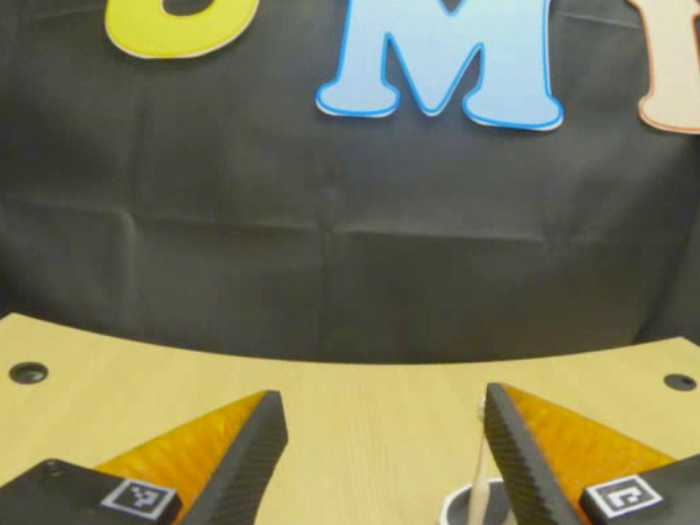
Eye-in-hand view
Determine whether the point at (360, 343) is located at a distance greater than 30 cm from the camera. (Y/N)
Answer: Y
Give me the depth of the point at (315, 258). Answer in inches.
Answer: 26.8 in
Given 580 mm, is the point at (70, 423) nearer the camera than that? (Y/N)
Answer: Y
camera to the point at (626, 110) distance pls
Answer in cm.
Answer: 58.6 cm
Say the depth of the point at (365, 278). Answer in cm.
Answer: 68.6 cm
